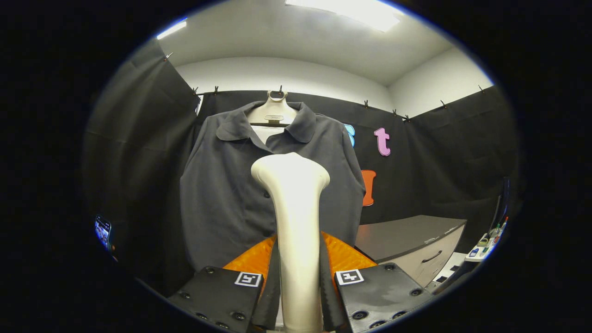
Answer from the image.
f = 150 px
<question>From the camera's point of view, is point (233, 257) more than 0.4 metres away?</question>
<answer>No.</answer>
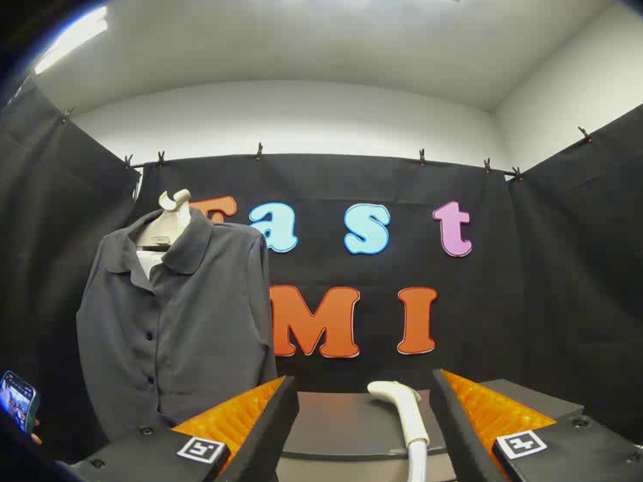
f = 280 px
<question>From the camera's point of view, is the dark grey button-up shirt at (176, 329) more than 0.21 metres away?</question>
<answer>Yes.</answer>
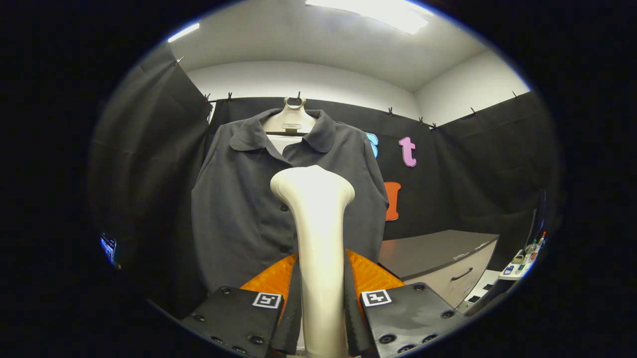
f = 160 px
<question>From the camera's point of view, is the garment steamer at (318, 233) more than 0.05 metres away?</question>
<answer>Yes.</answer>
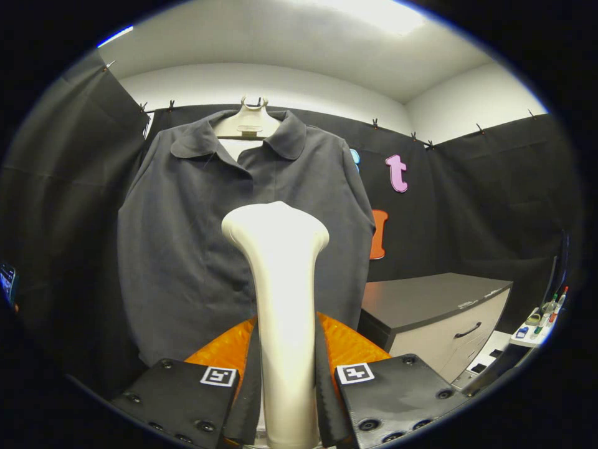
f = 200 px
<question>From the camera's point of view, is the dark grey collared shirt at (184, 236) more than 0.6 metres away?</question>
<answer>No.</answer>
